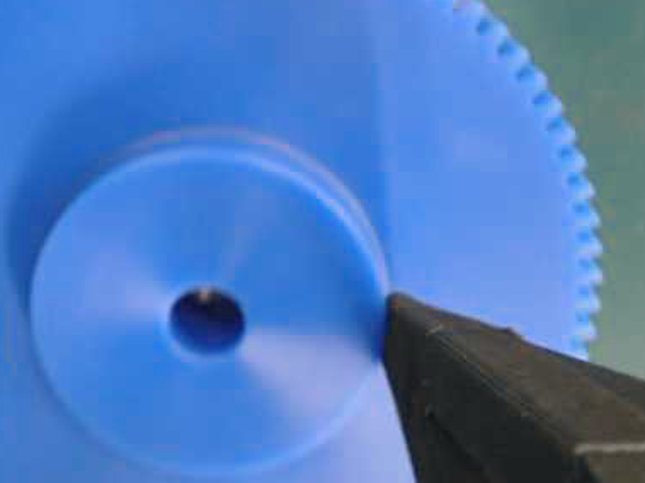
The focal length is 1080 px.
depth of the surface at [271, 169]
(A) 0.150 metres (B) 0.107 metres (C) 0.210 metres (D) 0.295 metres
(A) 0.150 metres

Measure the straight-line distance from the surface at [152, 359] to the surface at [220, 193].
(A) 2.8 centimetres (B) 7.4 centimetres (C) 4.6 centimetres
(A) 2.8 centimetres

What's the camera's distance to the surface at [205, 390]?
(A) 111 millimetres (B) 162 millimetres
(B) 162 millimetres

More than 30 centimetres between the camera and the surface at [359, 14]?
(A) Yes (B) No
(B) No

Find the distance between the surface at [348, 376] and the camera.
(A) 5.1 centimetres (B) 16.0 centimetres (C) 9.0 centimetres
(B) 16.0 centimetres

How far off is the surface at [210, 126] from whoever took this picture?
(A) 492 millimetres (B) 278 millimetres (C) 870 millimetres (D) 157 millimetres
(D) 157 millimetres

